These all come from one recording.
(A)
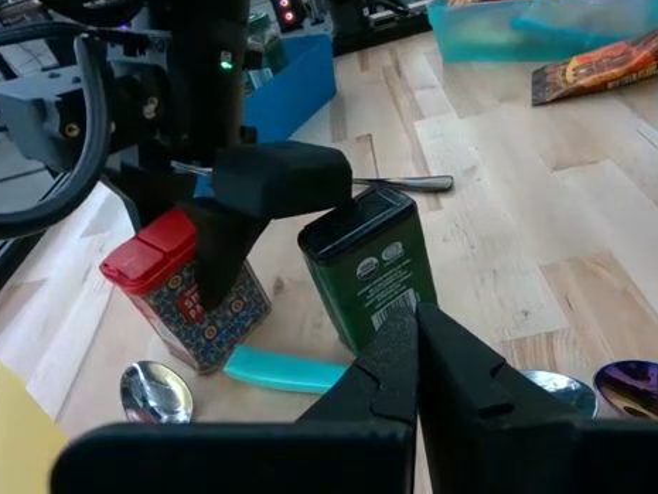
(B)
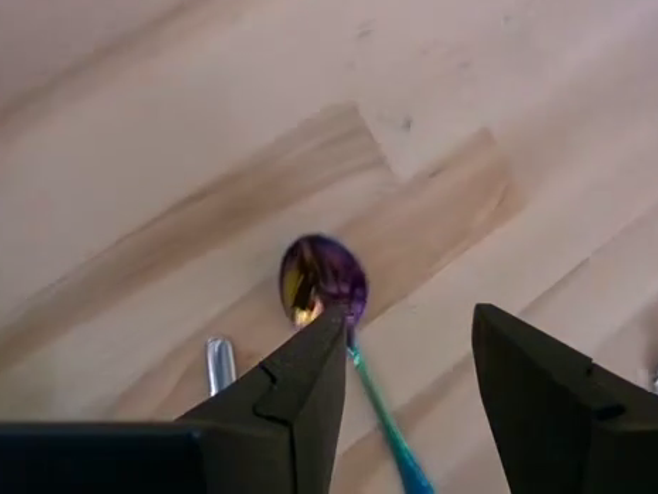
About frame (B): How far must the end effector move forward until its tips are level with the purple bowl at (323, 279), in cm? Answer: 6.1 centimeters.
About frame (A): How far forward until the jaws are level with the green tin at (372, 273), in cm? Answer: 11.2 centimeters.
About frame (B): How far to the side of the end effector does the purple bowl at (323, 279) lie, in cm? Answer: Left: 2.7 centimeters.
